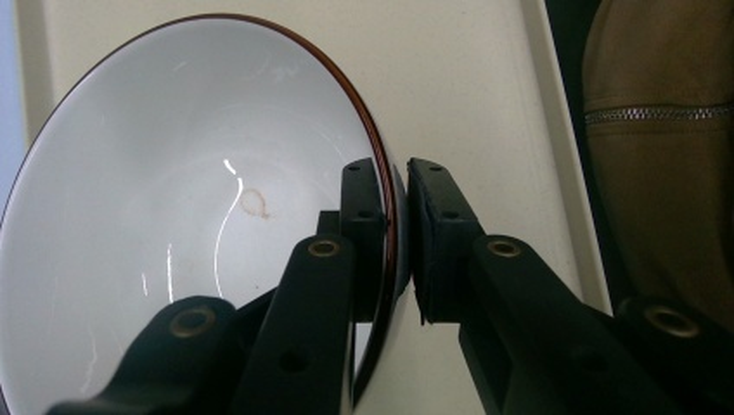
1. At what distance from the camera does pixel (444, 270) appear (centimetres)? No need to be exact.
Roughly 8 cm.
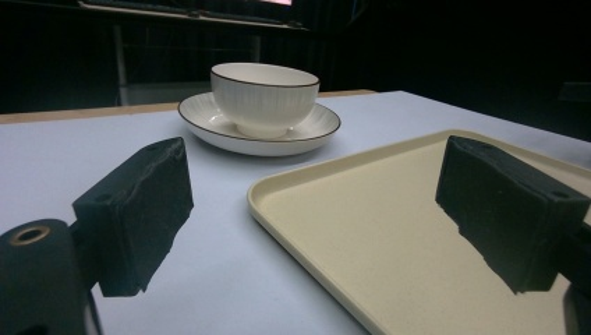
2. At what distance from the camera does pixel (165, 46) appear (centimetres)? No need to be exact.
Roughly 188 cm.
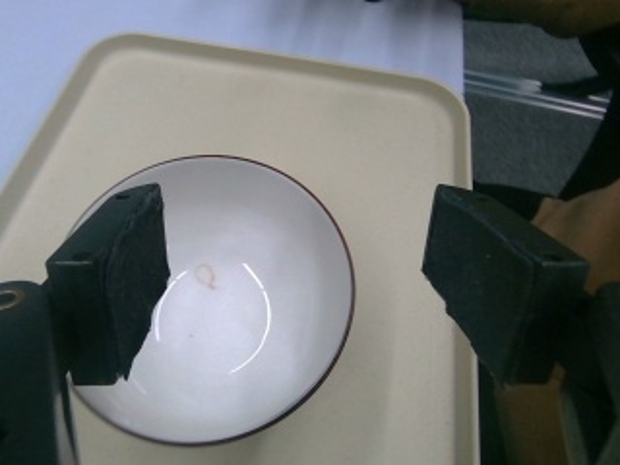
3. At what distance from the camera does pixel (433, 423) appear (centimetres)? No need to be exact.
Roughly 20 cm.
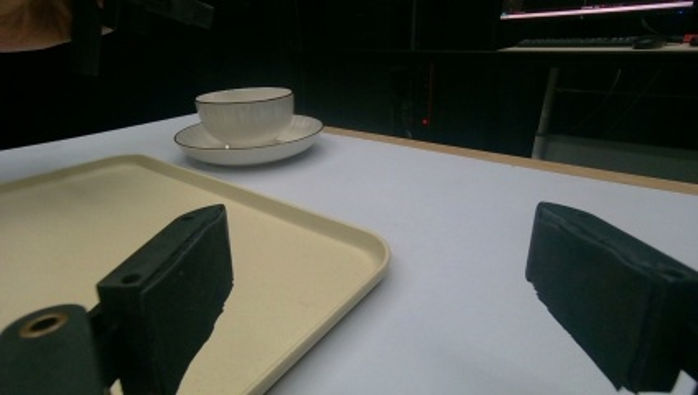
4. At what distance from the camera does pixel (200, 160) appear (centimetres)? No need to be exact.
Roughly 39 cm.
